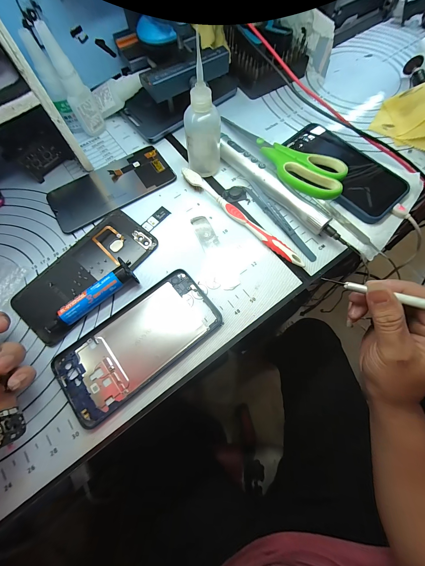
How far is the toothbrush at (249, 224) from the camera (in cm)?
26.1
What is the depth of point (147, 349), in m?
0.221
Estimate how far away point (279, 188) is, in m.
0.255
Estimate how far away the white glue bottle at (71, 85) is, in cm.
26.9
